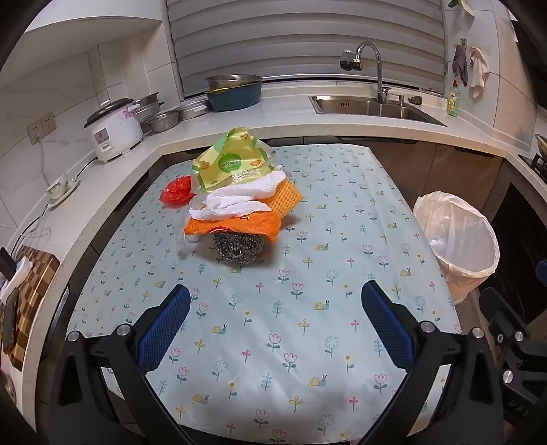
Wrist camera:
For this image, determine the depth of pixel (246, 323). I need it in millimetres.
Around 243 mm.
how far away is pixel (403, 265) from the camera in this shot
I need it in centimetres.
Around 26.9 cm.
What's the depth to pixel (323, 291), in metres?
It's about 0.263 m away.
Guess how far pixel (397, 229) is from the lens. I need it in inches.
Roughly 12.7 in.
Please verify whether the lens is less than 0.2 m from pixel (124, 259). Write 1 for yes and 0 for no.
0
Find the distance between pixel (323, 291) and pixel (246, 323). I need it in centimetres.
About 10.8 cm, straight-line.
